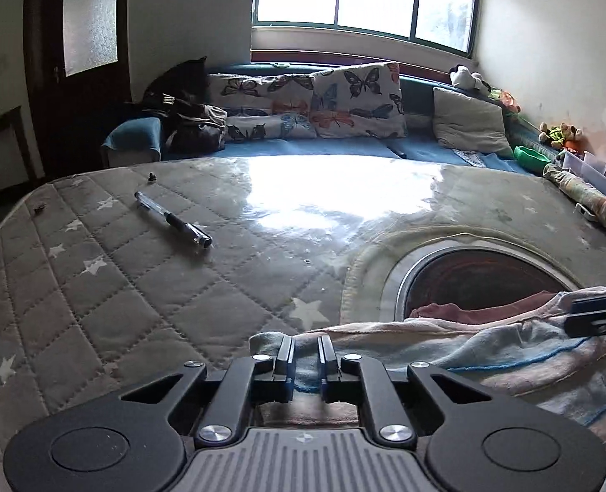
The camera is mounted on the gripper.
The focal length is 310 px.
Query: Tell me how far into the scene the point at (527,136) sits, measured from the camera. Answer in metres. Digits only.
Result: 1.671
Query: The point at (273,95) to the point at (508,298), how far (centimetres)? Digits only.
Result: 163.0
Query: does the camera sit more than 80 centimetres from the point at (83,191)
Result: No
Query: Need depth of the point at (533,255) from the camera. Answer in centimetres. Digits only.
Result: 28.1
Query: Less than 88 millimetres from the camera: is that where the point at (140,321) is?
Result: No
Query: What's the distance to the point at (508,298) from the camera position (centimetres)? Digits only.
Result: 23.0
